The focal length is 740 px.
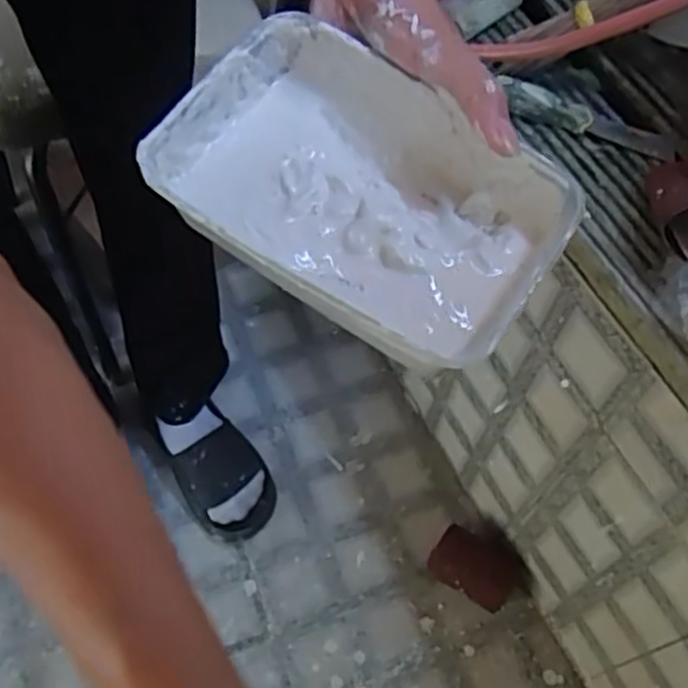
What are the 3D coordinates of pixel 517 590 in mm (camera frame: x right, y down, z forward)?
(232, 329, 974)

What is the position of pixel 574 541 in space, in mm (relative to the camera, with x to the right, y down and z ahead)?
(262, 224, 830)

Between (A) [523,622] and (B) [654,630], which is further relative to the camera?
(A) [523,622]

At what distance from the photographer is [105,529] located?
279mm

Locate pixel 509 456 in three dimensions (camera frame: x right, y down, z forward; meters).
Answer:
(0.205, 0.140, 0.903)

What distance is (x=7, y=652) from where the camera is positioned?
94.1cm

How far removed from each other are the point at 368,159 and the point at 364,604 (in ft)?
2.536

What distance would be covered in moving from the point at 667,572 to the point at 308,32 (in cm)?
58.1

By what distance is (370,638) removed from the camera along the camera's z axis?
97.1cm

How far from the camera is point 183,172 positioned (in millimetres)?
335

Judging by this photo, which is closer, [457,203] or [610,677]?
[457,203]

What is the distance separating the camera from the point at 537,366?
76.7cm

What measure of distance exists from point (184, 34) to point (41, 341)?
0.390 metres

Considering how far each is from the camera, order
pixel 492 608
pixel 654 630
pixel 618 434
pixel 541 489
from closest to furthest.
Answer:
1. pixel 618 434
2. pixel 654 630
3. pixel 541 489
4. pixel 492 608

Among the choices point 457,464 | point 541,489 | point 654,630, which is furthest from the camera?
point 457,464

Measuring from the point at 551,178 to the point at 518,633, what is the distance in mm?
808

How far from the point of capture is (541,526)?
894 millimetres

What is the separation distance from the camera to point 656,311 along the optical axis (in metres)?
0.605

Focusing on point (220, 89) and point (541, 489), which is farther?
point (541, 489)

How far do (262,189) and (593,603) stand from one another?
0.698m

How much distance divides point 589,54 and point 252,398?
65.6 centimetres

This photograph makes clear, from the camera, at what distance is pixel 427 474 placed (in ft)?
3.569

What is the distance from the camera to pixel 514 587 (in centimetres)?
97.4
